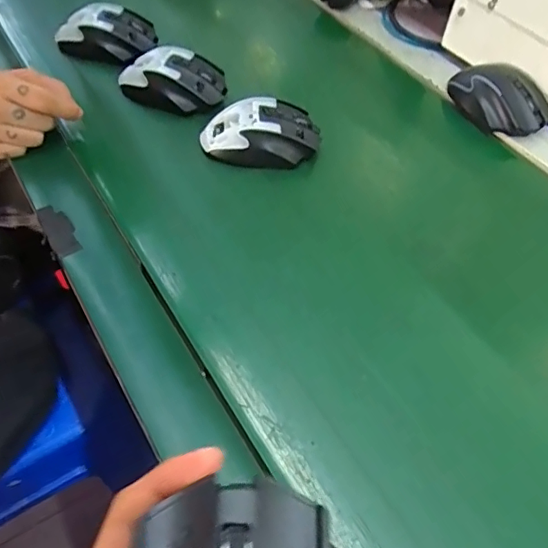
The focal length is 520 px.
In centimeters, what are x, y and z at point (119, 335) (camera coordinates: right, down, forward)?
(-11.8, 4.7, 39.5)

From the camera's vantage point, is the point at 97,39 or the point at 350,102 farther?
the point at 350,102

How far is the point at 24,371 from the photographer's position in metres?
0.533

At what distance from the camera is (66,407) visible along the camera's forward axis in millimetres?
546

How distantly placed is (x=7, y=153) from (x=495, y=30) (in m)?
0.536

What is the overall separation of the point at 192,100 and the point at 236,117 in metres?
0.084

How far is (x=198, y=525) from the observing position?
0.152m

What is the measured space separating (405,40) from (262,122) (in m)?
0.329

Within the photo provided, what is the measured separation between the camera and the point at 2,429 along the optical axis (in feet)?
1.612

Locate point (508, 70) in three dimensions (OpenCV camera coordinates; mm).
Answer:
(257, -223, 565)

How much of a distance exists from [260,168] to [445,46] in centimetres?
32.2

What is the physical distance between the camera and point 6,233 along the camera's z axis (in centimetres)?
62.9

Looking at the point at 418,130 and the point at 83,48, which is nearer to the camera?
the point at 83,48

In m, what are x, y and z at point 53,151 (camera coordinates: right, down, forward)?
(-0.215, -0.119, 0.504)

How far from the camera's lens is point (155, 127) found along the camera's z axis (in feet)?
1.845

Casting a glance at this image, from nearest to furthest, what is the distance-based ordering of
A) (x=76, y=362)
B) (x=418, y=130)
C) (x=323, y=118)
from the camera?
(x=76, y=362) → (x=418, y=130) → (x=323, y=118)

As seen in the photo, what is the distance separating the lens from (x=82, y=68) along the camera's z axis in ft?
2.059

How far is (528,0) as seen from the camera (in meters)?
0.538

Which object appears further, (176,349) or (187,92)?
(187,92)

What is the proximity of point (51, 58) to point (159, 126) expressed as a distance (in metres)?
0.194

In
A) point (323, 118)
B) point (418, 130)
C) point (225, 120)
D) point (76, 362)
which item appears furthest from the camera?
point (323, 118)

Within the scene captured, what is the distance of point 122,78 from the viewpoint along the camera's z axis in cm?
57.4

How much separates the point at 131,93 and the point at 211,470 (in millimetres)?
517
